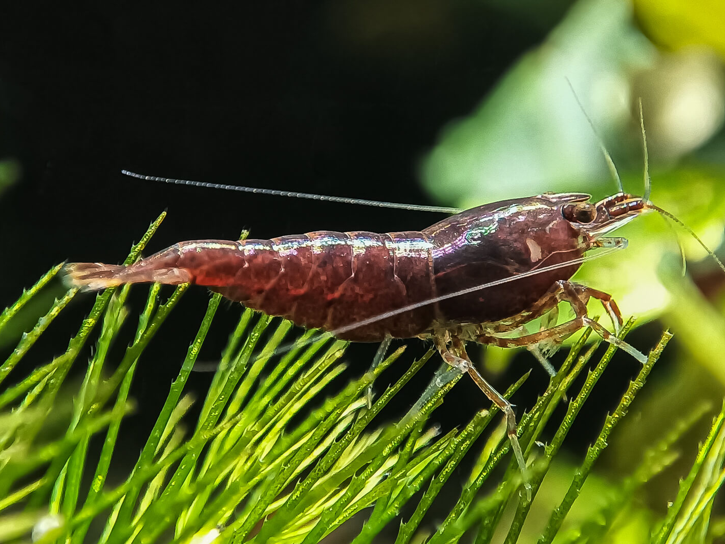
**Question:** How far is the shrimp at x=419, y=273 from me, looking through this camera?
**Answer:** Approx. 2.6 cm.

